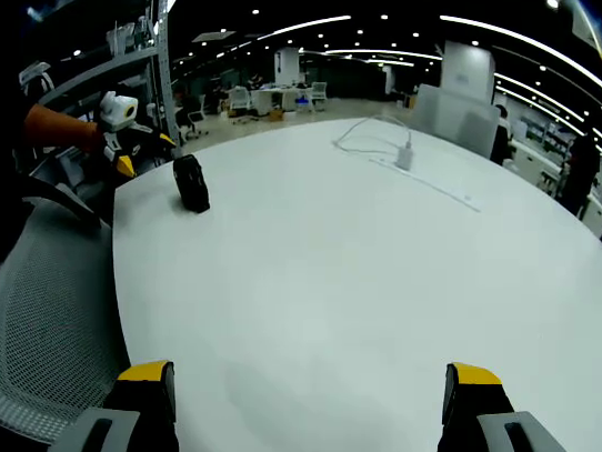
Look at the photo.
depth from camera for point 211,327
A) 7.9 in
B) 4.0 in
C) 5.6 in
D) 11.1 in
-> A
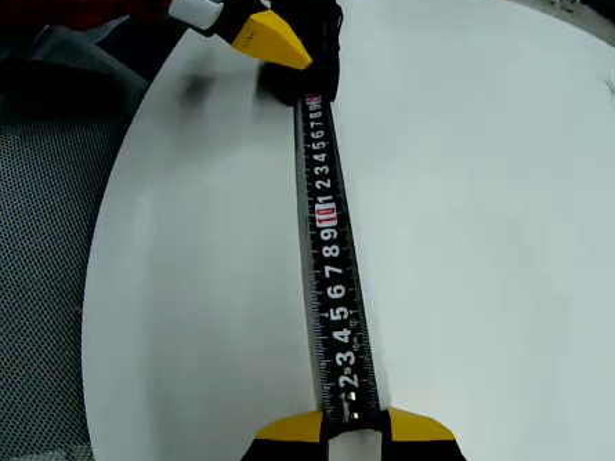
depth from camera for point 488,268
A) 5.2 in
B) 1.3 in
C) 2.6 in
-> A
